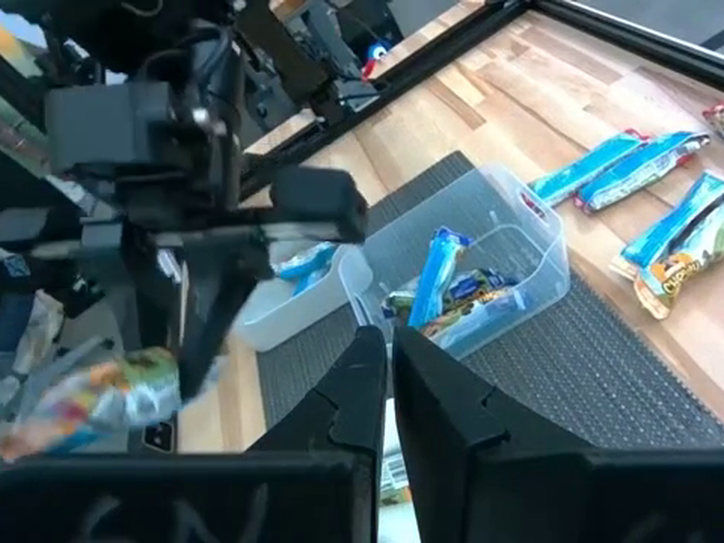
Q1. Distance of the spot at (546, 412) from camera < 73 centimetres?
A1. Yep.

Q2. Which is closer to the camera if you compare the spot at (400, 175) and the spot at (551, 319)?
A2. The spot at (551, 319).

Q3. Am I right that the spot at (340, 275) is closer to the camera than the spot at (94, 24), or not?
A3. Nope.

Q4. What is the distance between the camera and the spot at (552, 380)?
A4. Around 41.6 centimetres.

Q5. Find the distance between the spot at (427, 76) and the camera.
A5. Around 83.0 centimetres.

